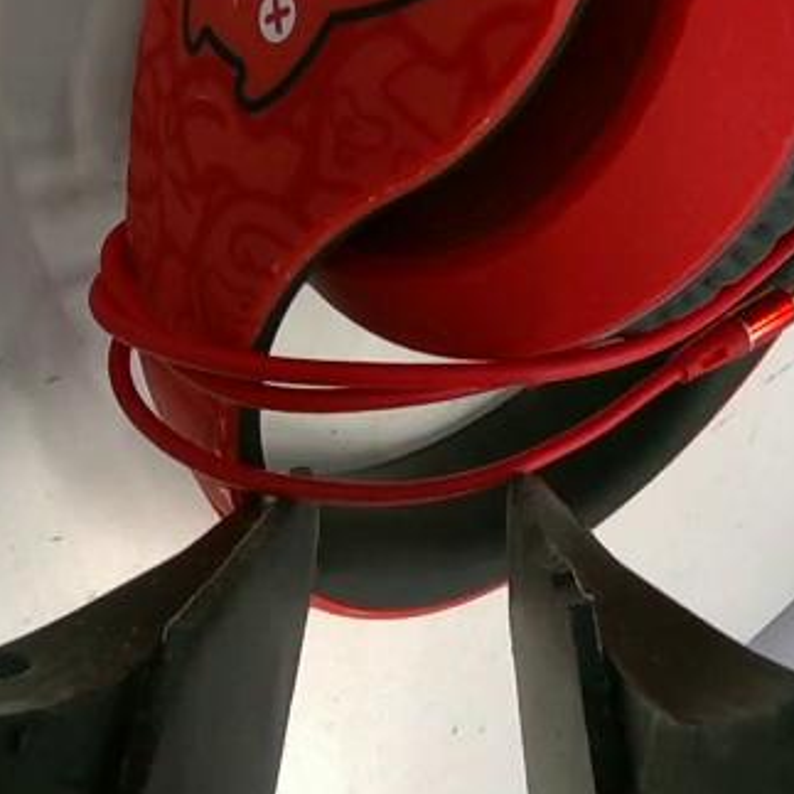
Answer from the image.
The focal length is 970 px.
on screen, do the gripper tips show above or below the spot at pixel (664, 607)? In the image, the gripper tips are above the spot at pixel (664, 607).
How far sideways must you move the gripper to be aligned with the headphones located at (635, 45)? Something like 23mm right.
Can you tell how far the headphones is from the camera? Roughly 88mm from the viewpoint.
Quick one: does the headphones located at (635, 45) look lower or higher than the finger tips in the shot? In the shot, the headphones located at (635, 45) appears higher than the finger tips.
